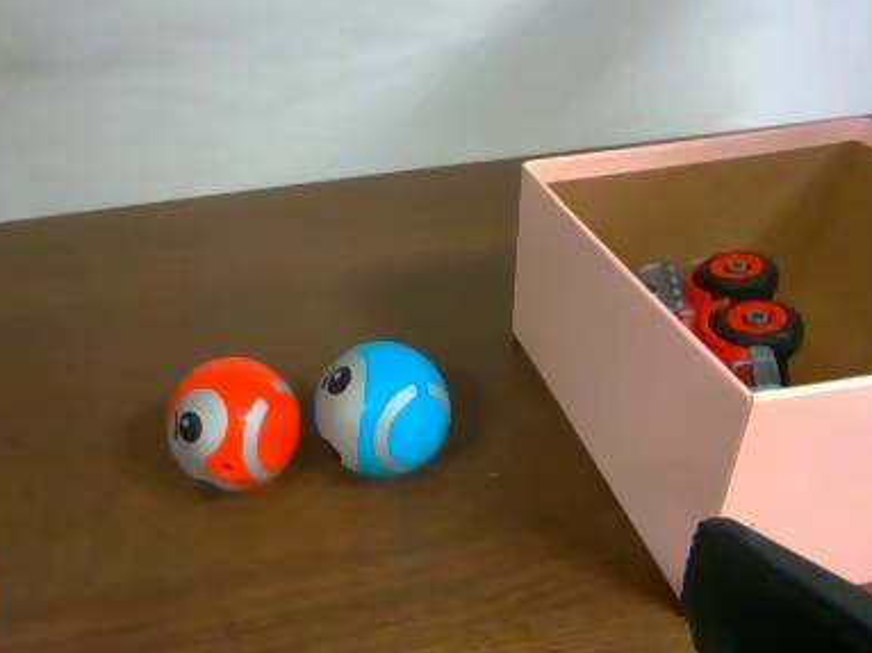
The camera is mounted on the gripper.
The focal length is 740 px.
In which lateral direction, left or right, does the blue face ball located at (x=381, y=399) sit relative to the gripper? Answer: Right, I think.
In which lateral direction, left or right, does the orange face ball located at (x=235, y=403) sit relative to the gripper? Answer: Left, I think.
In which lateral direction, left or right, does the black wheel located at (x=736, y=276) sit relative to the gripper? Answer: Right, I think.
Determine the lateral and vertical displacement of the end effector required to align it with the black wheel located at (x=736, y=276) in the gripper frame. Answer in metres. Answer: To center the black wheel located at (x=736, y=276) on the tool axis, the gripper moves 0.177 m right and 0.063 m down.
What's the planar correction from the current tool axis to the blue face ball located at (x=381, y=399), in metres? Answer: It's 0.016 m right and 0.096 m down in the gripper's frame.
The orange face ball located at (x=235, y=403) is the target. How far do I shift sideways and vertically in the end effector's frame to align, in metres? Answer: You'd move 0.043 m left and 0.099 m down.
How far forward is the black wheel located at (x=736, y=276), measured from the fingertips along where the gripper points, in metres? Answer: Roughly 0.232 m ahead of the tips.
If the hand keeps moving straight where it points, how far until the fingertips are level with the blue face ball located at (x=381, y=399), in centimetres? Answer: That'd be 18.3 cm.
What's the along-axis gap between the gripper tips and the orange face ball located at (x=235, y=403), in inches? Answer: 7.2 in.
